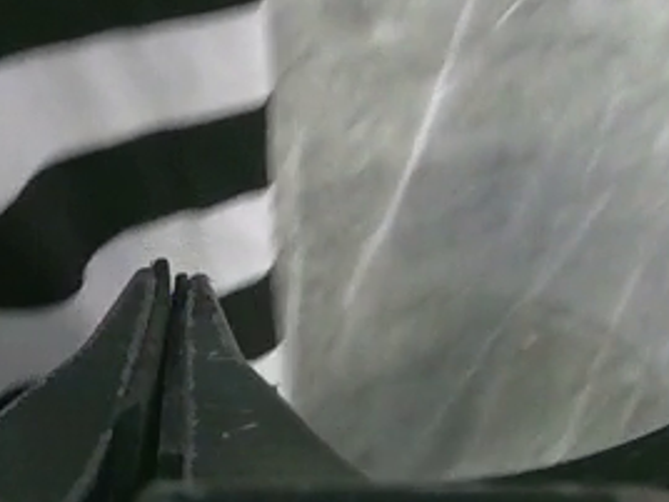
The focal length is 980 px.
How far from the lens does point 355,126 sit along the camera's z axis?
0.222 m

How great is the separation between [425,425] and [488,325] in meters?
0.033

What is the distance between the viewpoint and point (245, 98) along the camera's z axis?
0.196 m

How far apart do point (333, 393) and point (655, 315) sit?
0.153 meters

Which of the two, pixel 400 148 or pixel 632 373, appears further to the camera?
pixel 632 373

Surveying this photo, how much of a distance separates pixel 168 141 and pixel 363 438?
111mm

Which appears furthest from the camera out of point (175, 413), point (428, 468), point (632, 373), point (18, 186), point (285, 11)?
point (632, 373)

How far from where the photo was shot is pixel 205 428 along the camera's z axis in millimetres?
87

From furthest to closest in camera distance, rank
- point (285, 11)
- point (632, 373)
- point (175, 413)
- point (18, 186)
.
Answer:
point (632, 373), point (285, 11), point (18, 186), point (175, 413)

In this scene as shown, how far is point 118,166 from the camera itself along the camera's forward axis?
18.0 cm

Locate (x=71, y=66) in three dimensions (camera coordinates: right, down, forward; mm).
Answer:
(-46, -33, 167)

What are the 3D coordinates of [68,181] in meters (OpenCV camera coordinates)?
(-0.048, -0.013, 0.174)

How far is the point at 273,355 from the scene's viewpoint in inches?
8.99

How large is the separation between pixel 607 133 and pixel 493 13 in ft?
0.234

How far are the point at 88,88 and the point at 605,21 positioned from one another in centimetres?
16.2

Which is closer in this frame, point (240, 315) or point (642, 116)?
point (240, 315)

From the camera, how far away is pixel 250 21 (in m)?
0.190

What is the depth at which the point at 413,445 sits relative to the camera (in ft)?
0.918

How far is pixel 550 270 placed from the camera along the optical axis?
298 mm

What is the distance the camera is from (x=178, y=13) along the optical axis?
17.8 centimetres

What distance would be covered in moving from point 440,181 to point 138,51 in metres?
0.099

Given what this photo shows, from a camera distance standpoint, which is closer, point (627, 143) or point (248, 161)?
point (248, 161)

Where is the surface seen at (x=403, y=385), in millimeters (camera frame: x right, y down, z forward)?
(18, 35, 268)
